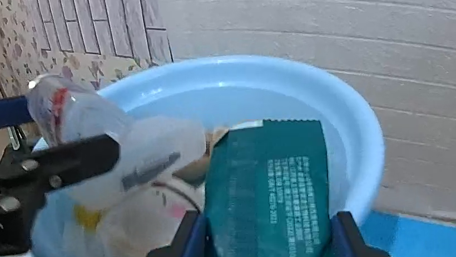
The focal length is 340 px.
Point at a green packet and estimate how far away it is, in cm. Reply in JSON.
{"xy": [267, 253], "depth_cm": 11.1}
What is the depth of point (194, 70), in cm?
32.5
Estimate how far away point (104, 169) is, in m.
0.147
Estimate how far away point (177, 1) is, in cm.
73.9
